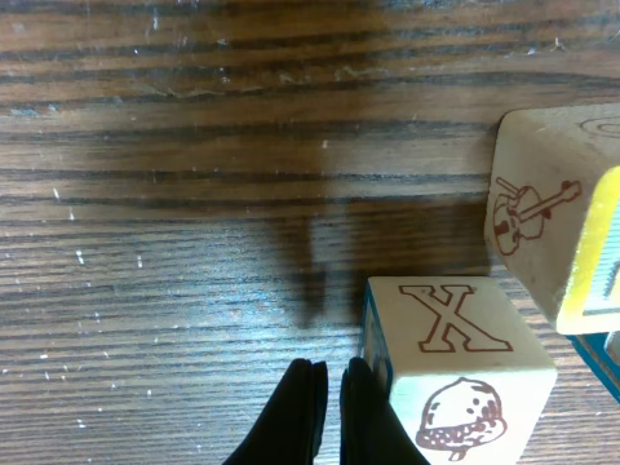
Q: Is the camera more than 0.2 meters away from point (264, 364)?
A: No
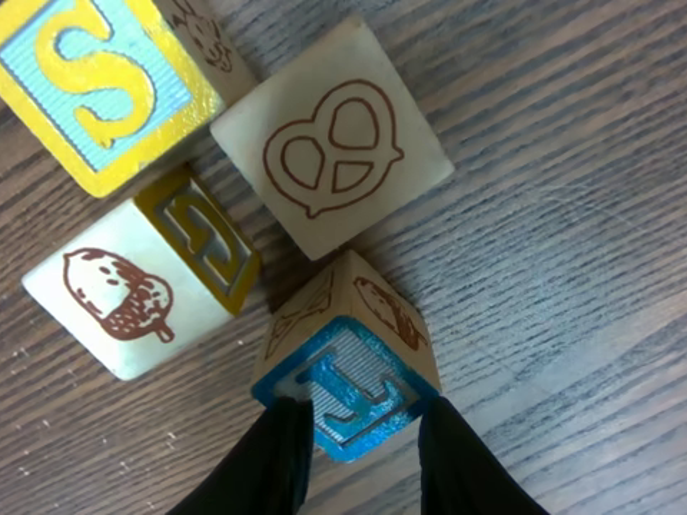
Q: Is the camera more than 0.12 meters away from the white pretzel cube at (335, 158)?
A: No
